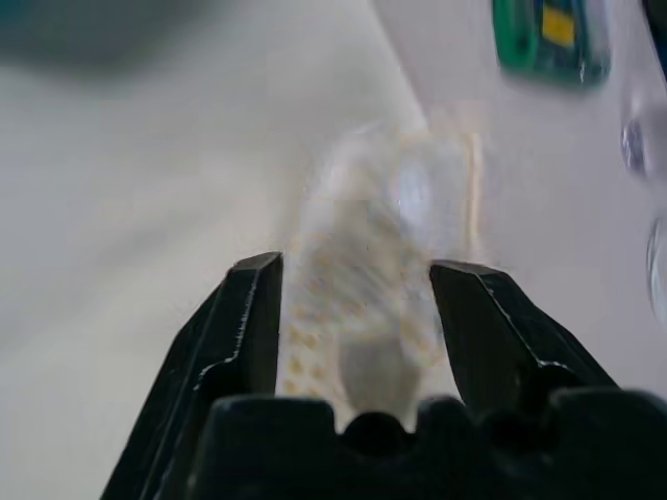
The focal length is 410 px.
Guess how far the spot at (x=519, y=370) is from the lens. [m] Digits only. 0.064
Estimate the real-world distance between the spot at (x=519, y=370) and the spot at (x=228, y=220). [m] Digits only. 0.110
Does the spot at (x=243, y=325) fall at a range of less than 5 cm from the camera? No.
